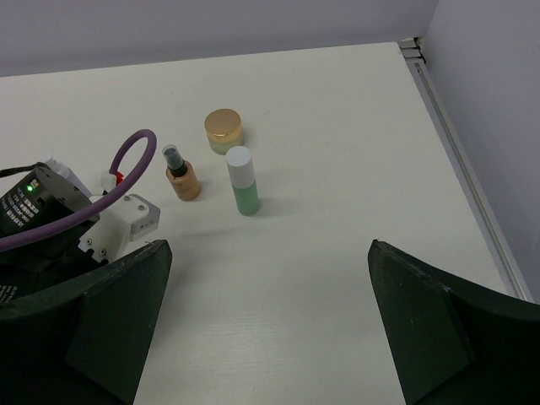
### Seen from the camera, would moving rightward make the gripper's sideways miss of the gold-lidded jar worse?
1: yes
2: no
1

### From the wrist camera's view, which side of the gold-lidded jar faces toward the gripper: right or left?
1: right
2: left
1

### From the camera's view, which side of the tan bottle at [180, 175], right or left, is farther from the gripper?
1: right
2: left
2

